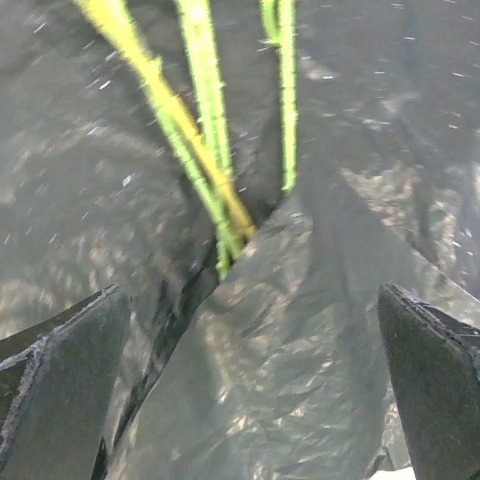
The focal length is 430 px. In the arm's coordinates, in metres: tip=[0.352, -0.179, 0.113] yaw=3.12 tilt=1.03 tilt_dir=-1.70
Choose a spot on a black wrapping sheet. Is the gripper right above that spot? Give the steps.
Black wrapping sheet: pixel (7, 199)
Going straight down, the gripper lands at: (236, 298)
Offset right in the picture ~ -0.113 m
Offset up in the picture ~ 0.051 m
Picture right, in the arm's axes = (cos(yaw), sin(yaw)) = (cos(3.12), sin(3.12)) = (-1.000, 0.022)
Picture up, in the arm's axes = (-sin(yaw), cos(yaw)) = (-0.022, -1.000)
Move = offset right * picture right + offset up * picture up = -0.113 * (-1.000, 0.022) + 0.051 * (-0.022, -1.000) = (0.112, -0.053) m
New position = tip + move = (0.352, -0.179) + (0.112, -0.053) = (0.464, -0.232) m
Length of the move = sqrt(0.112**2 + (-0.053)**2) = 0.124 m
Lined up (within 0.02 m)? 0.124 >= 0.02, so no
